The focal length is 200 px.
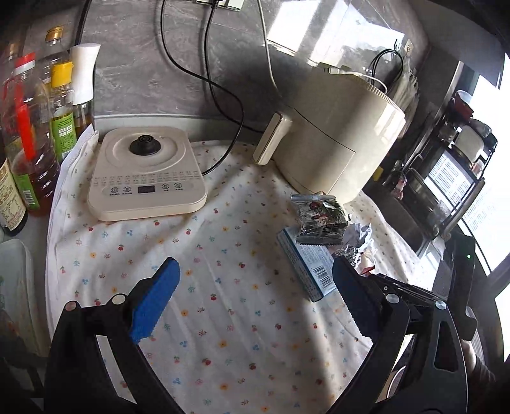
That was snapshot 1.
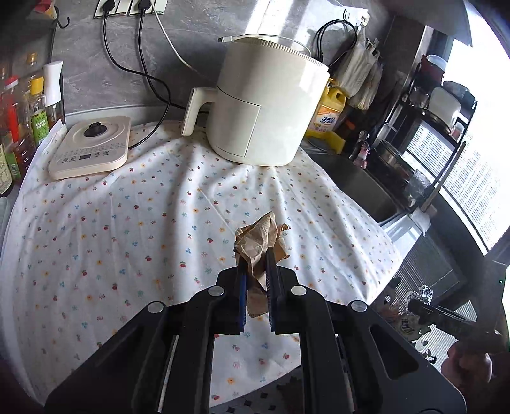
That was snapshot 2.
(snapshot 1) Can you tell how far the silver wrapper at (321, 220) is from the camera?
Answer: 25.5 cm
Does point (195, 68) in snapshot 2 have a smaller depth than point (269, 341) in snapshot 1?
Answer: No
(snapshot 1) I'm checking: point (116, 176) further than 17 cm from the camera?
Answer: Yes
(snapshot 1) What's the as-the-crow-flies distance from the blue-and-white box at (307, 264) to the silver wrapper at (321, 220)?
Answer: 6.5 cm
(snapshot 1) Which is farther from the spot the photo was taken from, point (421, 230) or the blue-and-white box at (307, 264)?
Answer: Point (421, 230)
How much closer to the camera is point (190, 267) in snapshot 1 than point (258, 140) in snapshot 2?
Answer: 15.3 cm
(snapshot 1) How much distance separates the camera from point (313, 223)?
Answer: 25.7 cm
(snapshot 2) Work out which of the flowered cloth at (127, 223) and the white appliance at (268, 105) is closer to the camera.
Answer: The flowered cloth
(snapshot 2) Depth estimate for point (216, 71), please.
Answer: 42.8 cm
